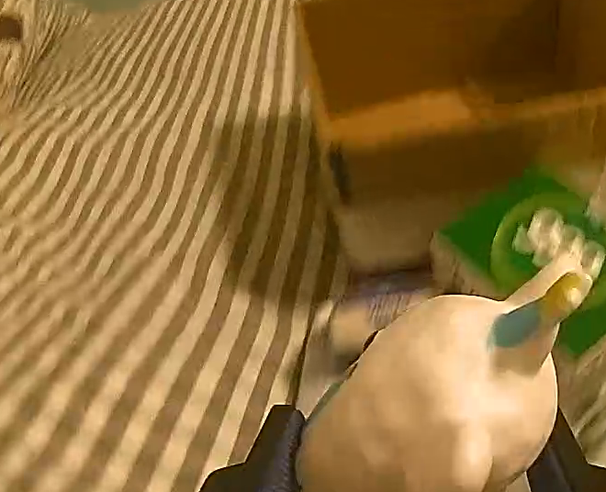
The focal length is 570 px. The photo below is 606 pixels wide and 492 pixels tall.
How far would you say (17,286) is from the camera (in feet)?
1.04

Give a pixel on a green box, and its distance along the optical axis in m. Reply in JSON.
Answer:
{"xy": [499, 235], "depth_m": 0.242}

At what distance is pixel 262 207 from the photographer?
395 mm

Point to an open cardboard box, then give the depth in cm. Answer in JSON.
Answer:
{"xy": [491, 81], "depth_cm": 44.5}

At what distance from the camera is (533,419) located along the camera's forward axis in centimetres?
9.0

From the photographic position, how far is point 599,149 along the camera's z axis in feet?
0.89

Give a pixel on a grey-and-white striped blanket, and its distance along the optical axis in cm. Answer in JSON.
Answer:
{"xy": [23, 246], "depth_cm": 35.9}

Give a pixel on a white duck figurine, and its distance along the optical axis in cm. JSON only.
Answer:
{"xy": [436, 439], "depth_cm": 8.6}

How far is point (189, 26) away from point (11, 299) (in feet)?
1.49

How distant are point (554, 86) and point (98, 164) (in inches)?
15.11

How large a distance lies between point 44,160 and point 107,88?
0.15 m

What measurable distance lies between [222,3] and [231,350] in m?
0.55

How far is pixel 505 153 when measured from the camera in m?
0.27

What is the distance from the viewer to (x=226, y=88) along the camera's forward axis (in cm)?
51.3

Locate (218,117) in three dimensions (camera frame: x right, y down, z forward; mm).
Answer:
(-75, -110, 478)

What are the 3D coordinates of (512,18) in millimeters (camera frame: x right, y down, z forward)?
(161, -187, 407)

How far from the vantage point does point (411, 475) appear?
8.8 cm

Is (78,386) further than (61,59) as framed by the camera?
No

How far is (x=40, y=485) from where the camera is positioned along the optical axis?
19.0 centimetres

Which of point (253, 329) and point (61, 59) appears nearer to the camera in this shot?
point (253, 329)

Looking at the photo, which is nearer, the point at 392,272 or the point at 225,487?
the point at 225,487
